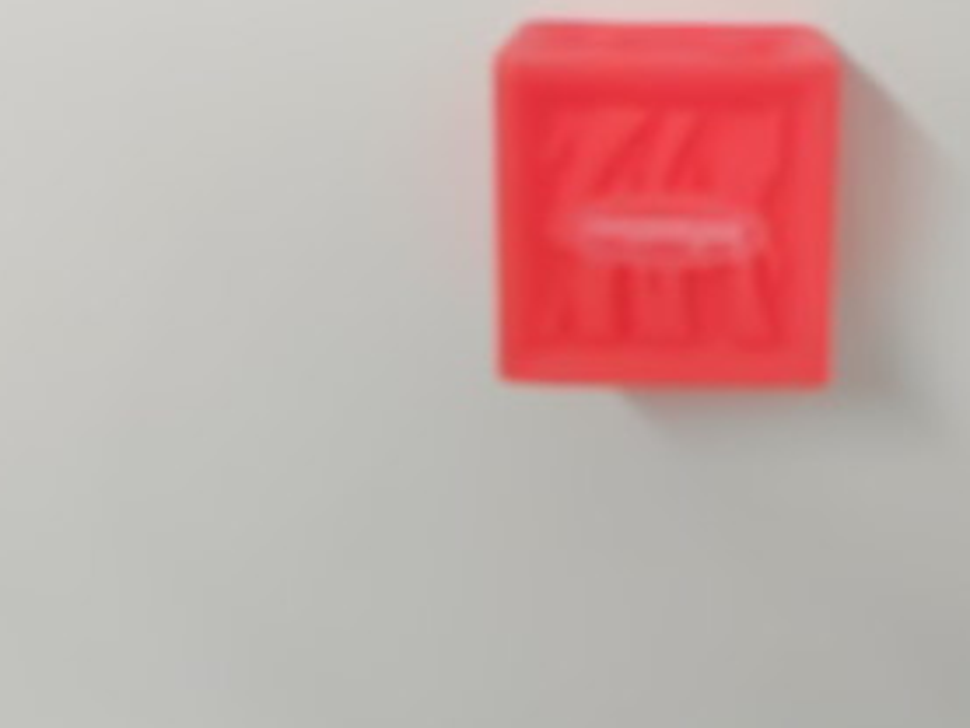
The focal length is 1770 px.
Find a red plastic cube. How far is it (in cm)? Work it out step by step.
Location: (667, 152)
Edges: (502, 203), (831, 203)
Span in pixels = 831 - 502 = 329 px
True span ≈ 5.1 cm
Depth = focal length × true span / span in pixels = 1770 × 5.1 / 329 = 27.4 cm
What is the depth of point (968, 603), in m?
0.35
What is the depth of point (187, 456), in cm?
33.7
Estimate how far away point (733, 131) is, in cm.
27.5
